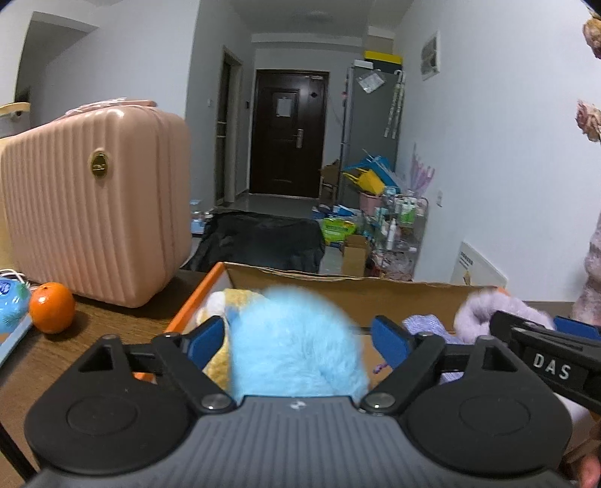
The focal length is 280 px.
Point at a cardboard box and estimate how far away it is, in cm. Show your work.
Position in the image: (355, 251)
Endpoints: (342, 254), (367, 257)
Apparent size = √((367 - 342)² + (257 - 254)²) = 25 px
True size ≈ 17.5 cm
Distance from the camera = focal length × true size / apparent size = 280 × 17.5 / 25 = 196.0 cm
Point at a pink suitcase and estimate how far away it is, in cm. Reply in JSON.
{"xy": [97, 183], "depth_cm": 22.4}
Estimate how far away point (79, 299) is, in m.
0.294
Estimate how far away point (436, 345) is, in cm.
8.8
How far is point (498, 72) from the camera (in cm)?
80.0
